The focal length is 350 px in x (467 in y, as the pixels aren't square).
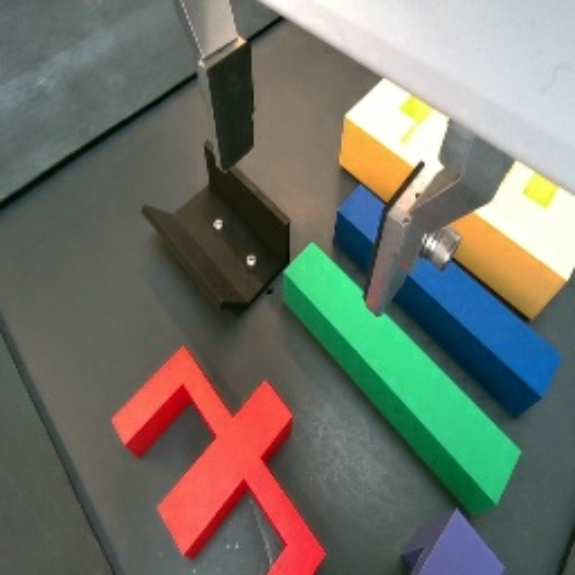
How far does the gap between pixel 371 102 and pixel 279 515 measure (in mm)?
318

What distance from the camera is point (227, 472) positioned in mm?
242

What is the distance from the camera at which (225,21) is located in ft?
0.427

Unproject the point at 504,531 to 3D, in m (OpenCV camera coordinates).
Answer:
(0.162, 0.133, 0.252)

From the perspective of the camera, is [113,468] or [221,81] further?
[113,468]

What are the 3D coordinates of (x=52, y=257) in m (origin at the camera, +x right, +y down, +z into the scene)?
(-0.234, -0.023, 0.355)

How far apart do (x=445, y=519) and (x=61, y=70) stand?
49.7 cm

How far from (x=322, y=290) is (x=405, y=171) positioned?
13.3 centimetres

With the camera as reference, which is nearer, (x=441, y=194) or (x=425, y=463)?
(x=441, y=194)

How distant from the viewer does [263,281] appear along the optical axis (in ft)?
1.104

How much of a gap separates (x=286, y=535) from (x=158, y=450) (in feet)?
0.379

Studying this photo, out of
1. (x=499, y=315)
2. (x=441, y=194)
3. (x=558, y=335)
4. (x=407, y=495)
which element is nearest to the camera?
(x=441, y=194)

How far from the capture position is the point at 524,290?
311 mm

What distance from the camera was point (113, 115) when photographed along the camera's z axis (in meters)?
0.435

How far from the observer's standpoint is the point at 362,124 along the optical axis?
361 millimetres

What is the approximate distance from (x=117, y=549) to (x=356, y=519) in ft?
0.564

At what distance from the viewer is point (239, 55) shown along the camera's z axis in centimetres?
13.7

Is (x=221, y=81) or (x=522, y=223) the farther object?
(x=522, y=223)

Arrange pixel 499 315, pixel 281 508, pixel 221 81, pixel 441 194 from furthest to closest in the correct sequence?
pixel 499 315
pixel 281 508
pixel 221 81
pixel 441 194

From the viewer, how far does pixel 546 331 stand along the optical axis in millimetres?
320

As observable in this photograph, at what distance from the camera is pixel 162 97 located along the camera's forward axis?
0.469 metres

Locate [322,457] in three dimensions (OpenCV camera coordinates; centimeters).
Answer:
(3.2, 10.0, 27.5)

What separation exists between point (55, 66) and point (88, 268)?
0.636 ft
